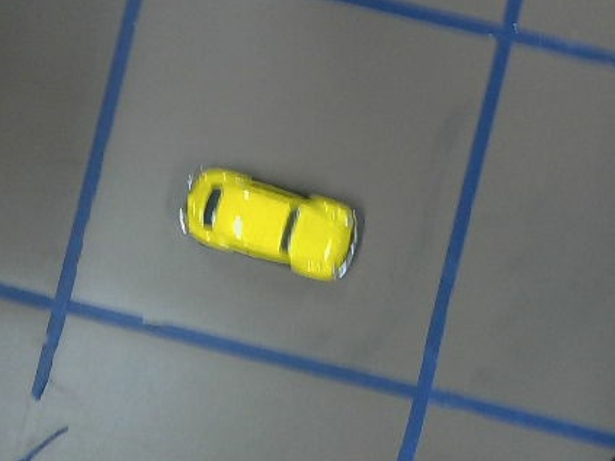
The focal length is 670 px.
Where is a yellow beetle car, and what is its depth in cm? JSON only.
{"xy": [236, 213], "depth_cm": 41.6}
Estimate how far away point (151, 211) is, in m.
0.44
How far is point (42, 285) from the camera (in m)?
0.44
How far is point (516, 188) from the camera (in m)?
0.44
